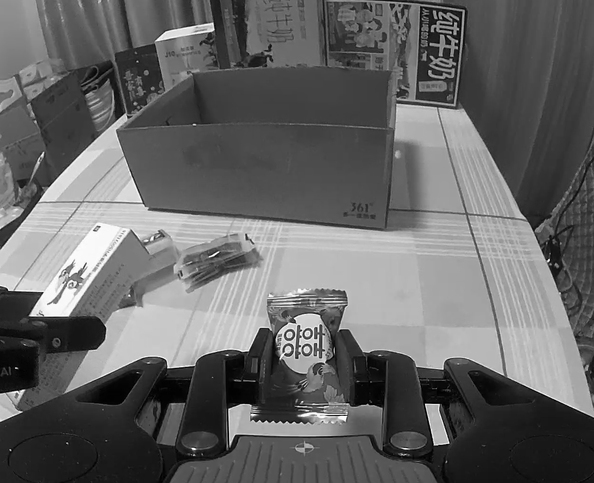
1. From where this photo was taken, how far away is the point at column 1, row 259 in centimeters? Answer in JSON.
{"result_cm": 42.1}
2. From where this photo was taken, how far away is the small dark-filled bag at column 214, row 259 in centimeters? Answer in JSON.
{"result_cm": 36.1}
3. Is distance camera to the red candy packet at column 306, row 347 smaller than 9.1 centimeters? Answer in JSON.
{"result": false}
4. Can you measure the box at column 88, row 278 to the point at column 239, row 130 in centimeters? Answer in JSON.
{"result_cm": 23.2}
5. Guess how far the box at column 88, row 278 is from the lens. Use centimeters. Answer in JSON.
{"result_cm": 17.0}
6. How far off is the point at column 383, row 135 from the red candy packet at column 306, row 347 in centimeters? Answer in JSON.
{"result_cm": 25.1}
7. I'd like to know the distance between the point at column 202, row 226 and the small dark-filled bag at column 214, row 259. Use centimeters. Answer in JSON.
{"result_cm": 9.1}
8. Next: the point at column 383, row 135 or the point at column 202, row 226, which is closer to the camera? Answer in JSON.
{"result": "point at column 383, row 135"}
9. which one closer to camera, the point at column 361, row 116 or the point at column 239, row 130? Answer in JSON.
{"result": "point at column 239, row 130"}
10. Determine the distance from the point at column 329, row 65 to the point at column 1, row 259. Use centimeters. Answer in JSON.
{"result_cm": 69.3}
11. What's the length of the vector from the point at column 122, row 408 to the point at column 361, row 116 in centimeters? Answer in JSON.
{"result_cm": 52.7}
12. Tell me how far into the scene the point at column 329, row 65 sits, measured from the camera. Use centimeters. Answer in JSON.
{"result_cm": 65.3}
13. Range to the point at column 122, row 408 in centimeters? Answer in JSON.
{"result_cm": 6.2}
